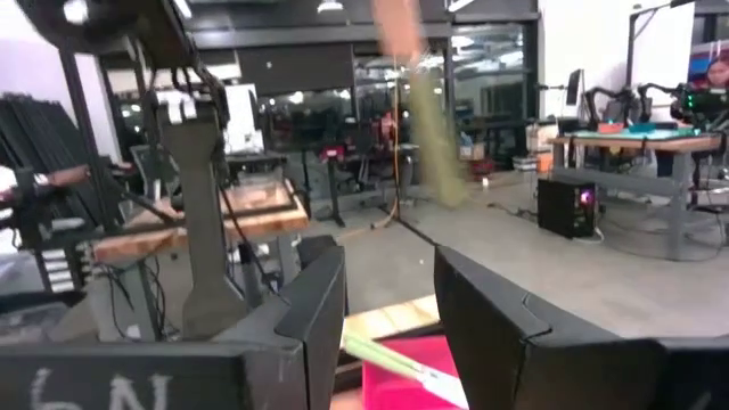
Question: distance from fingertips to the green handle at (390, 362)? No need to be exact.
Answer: ~40 cm.

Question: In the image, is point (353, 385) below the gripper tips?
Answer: Yes.

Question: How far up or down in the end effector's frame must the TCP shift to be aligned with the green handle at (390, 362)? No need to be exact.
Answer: Down by 30 cm.

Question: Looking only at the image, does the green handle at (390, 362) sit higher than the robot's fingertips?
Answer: No.

